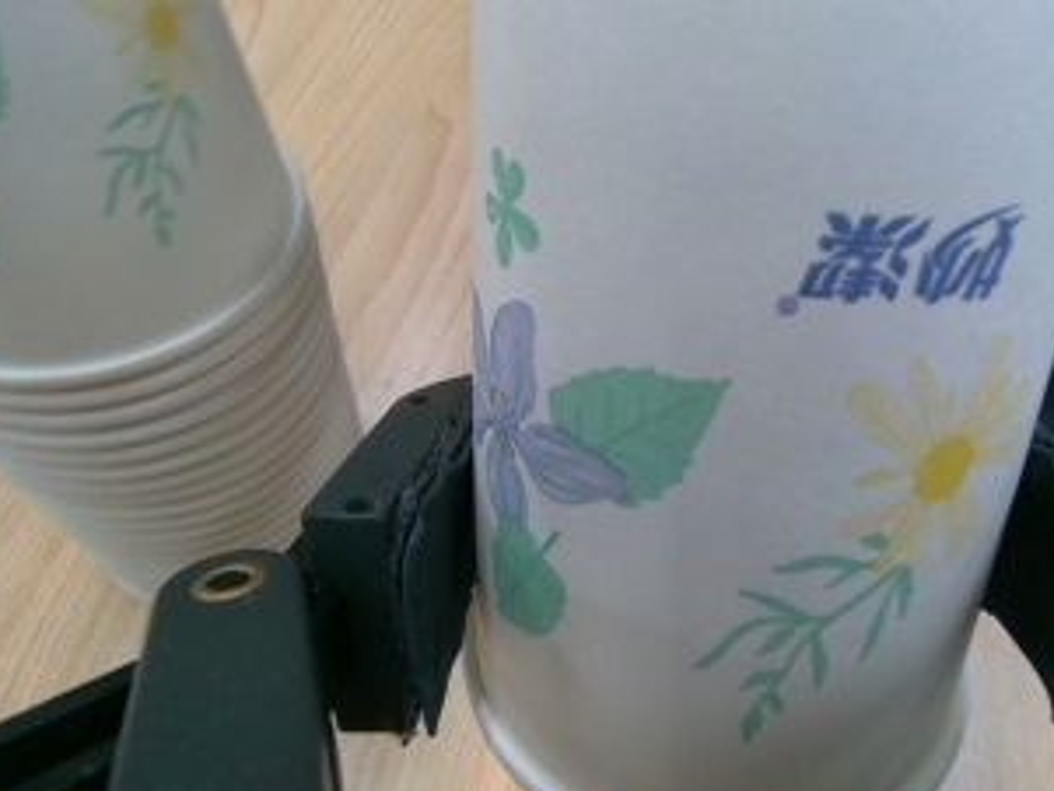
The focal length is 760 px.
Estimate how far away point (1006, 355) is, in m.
0.063
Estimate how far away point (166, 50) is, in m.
0.099
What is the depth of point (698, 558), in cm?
6.7
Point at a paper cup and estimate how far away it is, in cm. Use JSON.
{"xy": [786, 176], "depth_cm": 5.3}
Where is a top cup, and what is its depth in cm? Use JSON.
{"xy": [96, 201], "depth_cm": 10.0}
